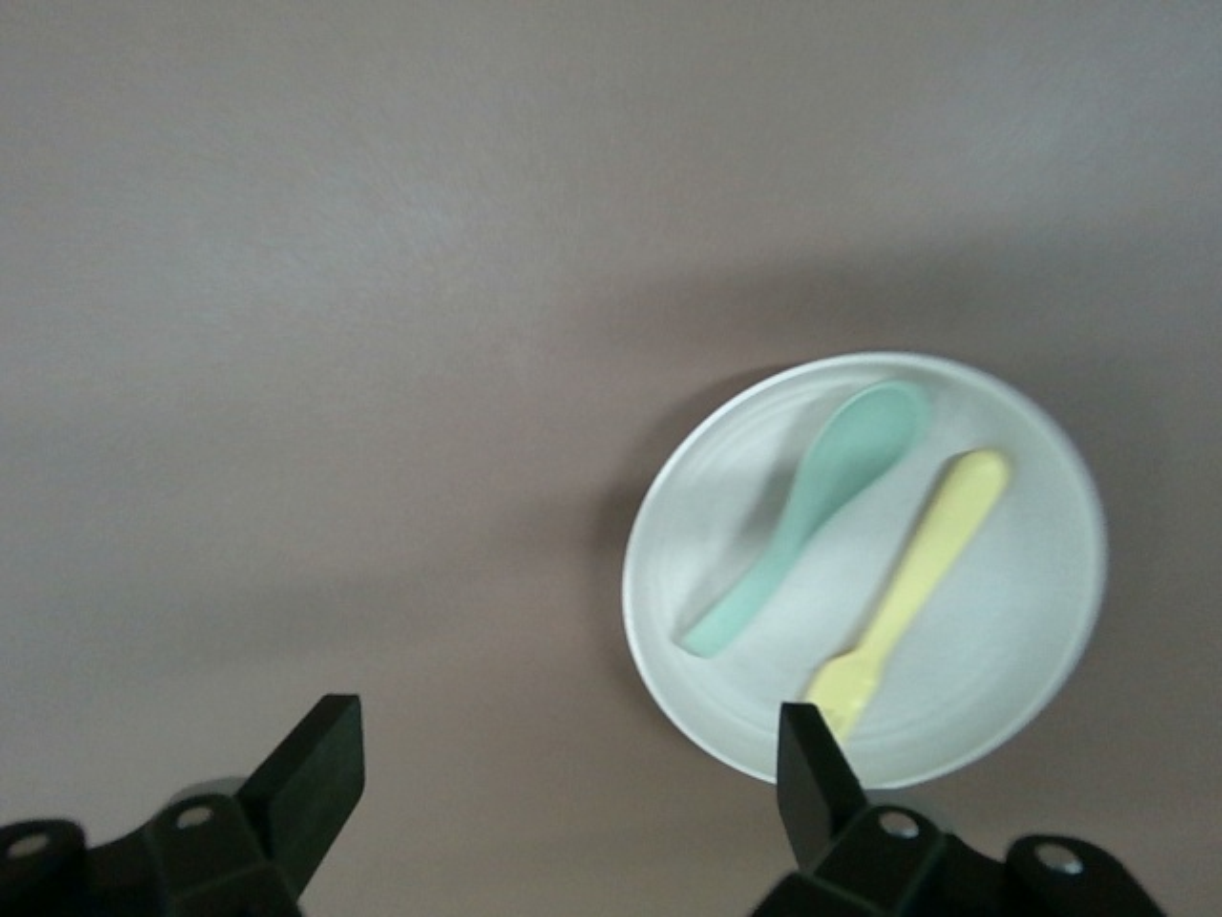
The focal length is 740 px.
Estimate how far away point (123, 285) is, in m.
0.305
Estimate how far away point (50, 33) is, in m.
0.282
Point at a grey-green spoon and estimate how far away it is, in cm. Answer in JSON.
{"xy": [881, 421], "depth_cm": 30.4}
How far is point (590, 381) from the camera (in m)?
0.317
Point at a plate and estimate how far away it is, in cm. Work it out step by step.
Location: (995, 644)
Edges: (625, 570), (1104, 570)
Size in the image = 1104 - 625 = 479 px
True size: about 20.2 cm
Depth = focal length * true size / size in the image = 740 * 20.2 / 479 = 31.2 cm
